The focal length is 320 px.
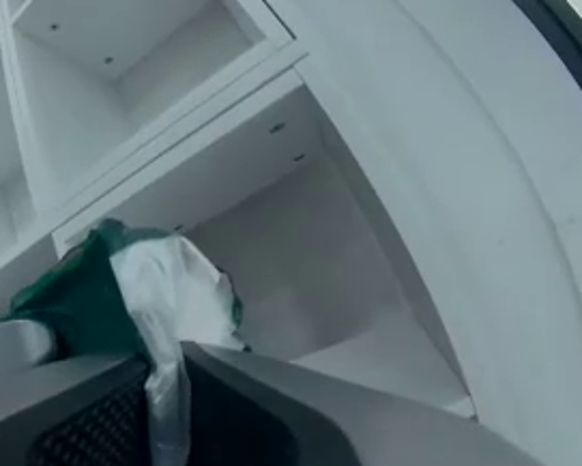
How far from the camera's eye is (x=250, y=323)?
1.522 feet

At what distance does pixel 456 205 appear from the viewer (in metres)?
0.374

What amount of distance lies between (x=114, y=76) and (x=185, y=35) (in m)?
0.155

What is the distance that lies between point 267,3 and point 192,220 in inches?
10.95

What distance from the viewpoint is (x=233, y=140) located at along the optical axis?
9.54 inches

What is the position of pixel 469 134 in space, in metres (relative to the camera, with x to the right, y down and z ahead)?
(0.204, -0.102, 0.359)

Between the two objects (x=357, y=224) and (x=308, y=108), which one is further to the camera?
(x=357, y=224)

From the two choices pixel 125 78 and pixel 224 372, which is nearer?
pixel 224 372

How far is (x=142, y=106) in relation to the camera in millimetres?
491

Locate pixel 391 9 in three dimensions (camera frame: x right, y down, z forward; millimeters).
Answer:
(140, -261, 356)

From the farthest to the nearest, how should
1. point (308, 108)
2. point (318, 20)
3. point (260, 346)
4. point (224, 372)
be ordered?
point (260, 346) → point (318, 20) → point (308, 108) → point (224, 372)

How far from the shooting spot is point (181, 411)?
0.338ft

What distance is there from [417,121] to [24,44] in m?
0.521

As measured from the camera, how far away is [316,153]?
416 millimetres

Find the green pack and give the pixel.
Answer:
(95, 284)

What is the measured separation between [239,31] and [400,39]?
0.251 m

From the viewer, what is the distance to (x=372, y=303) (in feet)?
1.435

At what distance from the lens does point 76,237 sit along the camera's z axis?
0.255m
